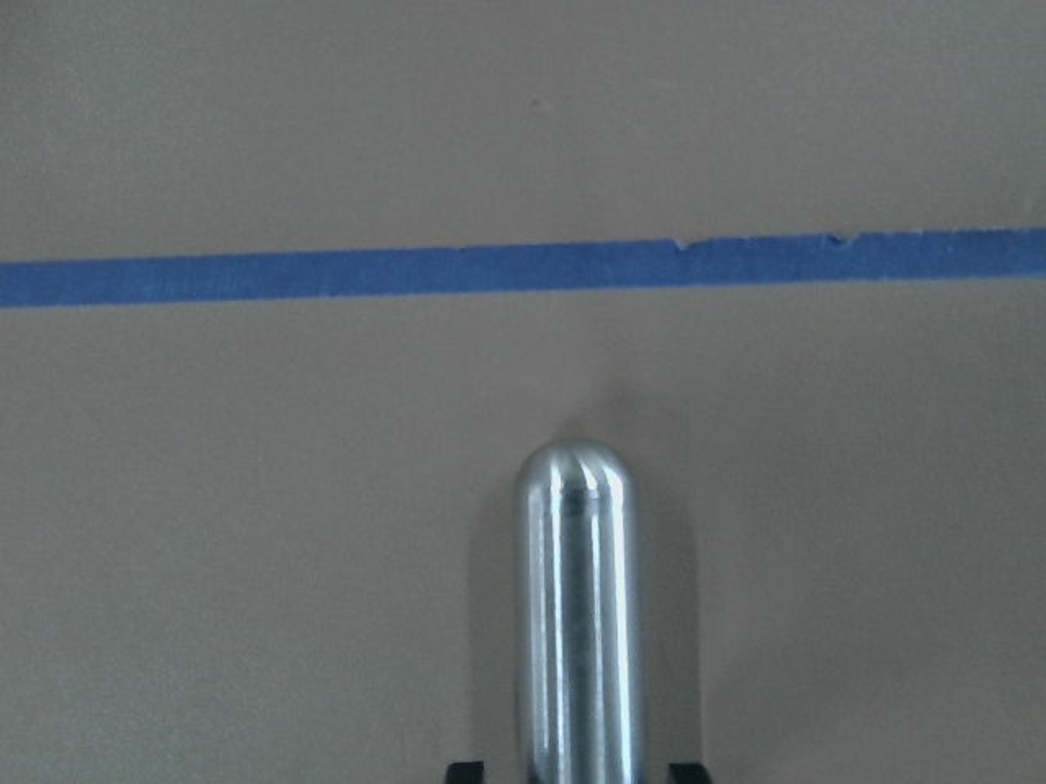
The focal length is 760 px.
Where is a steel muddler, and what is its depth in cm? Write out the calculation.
Location: (582, 621)
Opposite edges: (523, 614), (637, 611)
Size in pixels = sqrt((637 - 523)**2 + (614 - 611)**2) = 114 px
Physical size ~ 2.4 cm
Depth = focal length * physical size / size in pixels = 760 * 2.4 / 114 = 16.0 cm
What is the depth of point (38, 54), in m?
0.165
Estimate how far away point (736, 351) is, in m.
0.160
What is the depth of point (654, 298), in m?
0.161
